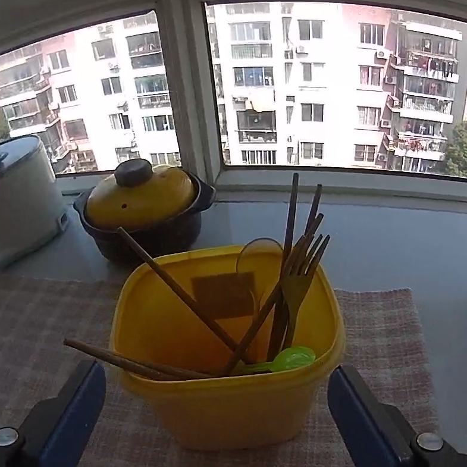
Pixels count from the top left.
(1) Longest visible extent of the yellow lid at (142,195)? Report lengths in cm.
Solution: 14.4 cm
